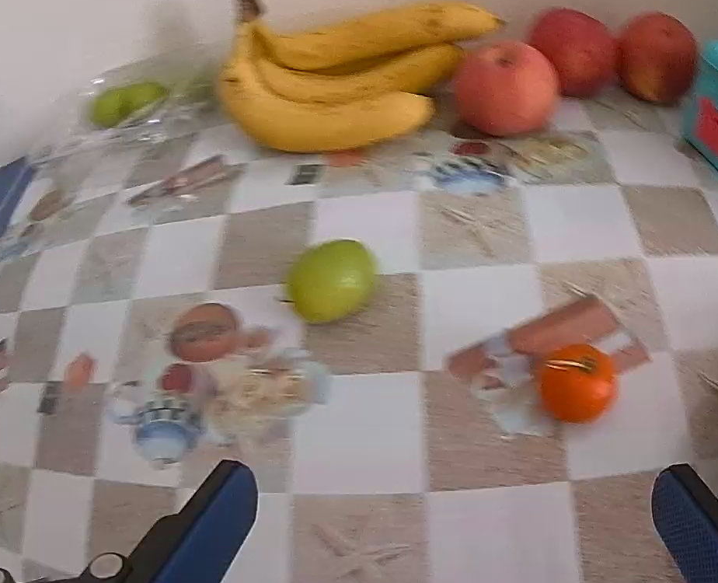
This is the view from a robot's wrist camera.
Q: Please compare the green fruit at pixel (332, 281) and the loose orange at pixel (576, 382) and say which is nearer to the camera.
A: The loose orange.
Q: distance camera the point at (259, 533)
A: 208 millimeters.
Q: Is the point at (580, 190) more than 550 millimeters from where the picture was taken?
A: No.
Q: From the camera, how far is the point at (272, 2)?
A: 382 millimeters.
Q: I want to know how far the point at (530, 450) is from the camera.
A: 202 millimeters.
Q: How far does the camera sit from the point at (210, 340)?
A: 275 millimeters.
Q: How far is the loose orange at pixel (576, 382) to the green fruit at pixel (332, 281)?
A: 127 millimeters.
